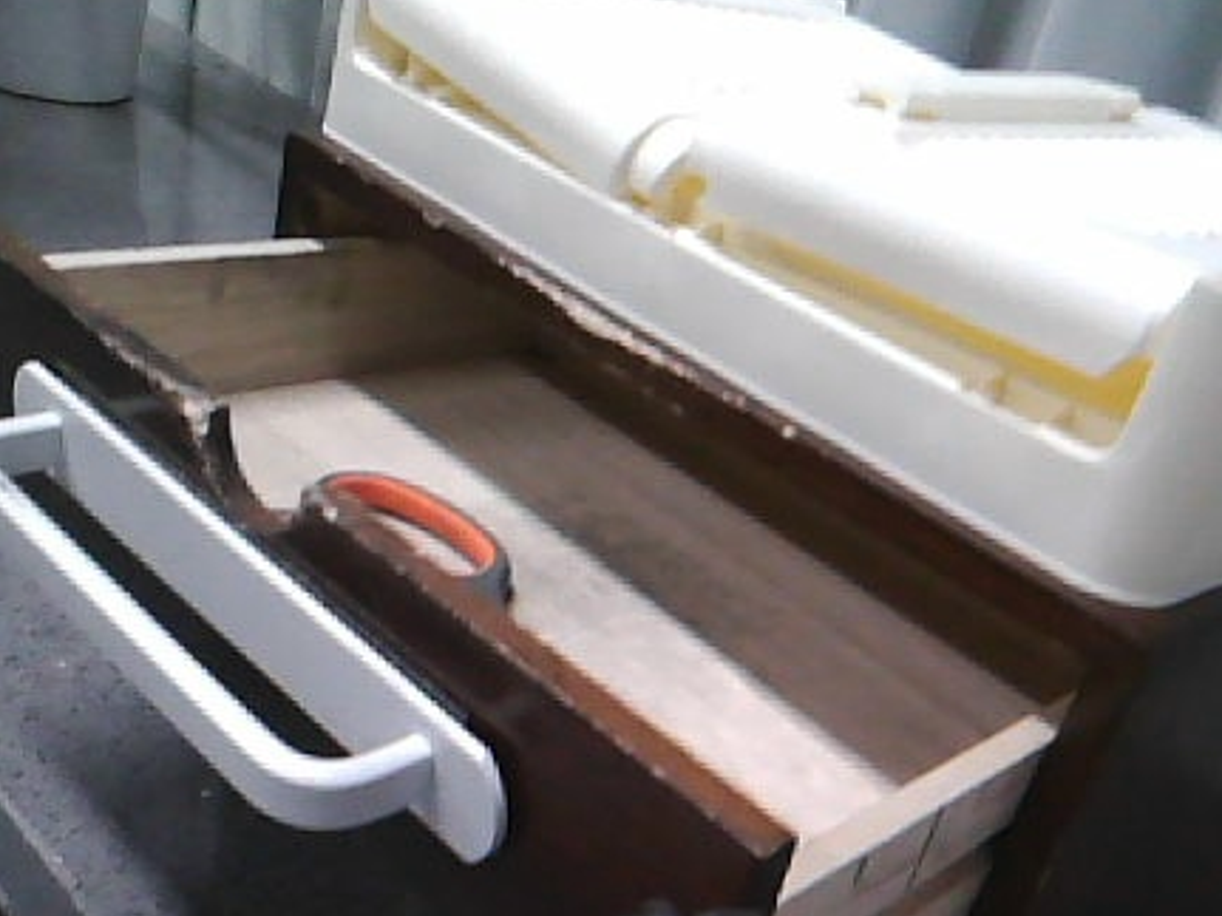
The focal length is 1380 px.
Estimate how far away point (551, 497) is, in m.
0.469
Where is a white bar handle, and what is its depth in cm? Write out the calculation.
Pixel: (415, 758)
Edges: (164, 715), (285, 576)
Apparent span = √((285 - 164)² + (715 - 576)²) = 184 px
Physical span ≈ 3.9 cm
Distance = focal length · physical span / apparent span = 1380 · 3.9 / 184 = 29.2 cm
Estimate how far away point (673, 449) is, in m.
0.512
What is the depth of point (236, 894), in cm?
45.5
